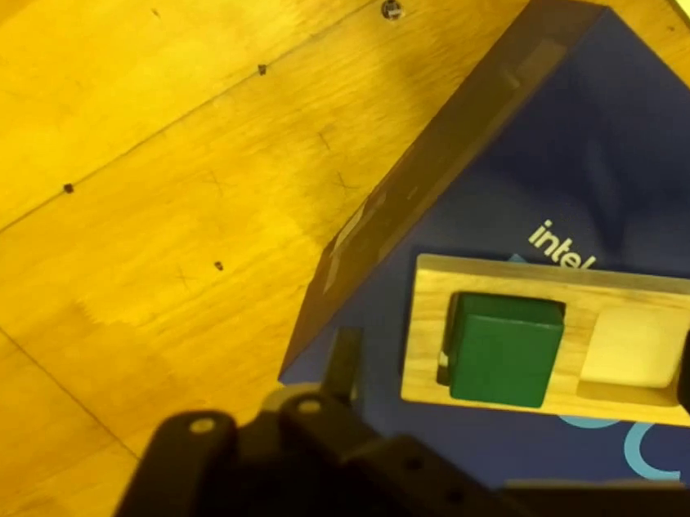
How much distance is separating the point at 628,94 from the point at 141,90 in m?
0.238

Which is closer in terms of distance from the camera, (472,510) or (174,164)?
(472,510)

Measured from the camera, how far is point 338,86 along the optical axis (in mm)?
303

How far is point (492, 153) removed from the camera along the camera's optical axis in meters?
0.185

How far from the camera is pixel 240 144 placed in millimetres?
323

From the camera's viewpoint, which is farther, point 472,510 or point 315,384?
point 315,384

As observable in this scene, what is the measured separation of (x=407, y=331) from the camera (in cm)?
21.5

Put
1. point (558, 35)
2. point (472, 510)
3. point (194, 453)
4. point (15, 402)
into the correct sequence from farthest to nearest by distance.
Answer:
point (15, 402)
point (558, 35)
point (194, 453)
point (472, 510)

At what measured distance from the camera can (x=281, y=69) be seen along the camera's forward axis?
0.303m

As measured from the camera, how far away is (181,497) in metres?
0.092

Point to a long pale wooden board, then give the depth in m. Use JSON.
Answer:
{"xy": [580, 324], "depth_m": 0.195}

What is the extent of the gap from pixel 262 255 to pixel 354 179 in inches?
2.82

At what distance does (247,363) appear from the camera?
15.26 inches

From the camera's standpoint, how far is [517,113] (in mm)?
179

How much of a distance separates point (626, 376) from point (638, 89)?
0.105 m

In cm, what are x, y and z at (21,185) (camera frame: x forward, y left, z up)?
(34.9, 17.3, 3.9)

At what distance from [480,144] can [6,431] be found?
395 mm

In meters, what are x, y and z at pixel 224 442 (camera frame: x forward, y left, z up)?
(0.106, 0.021, -0.032)
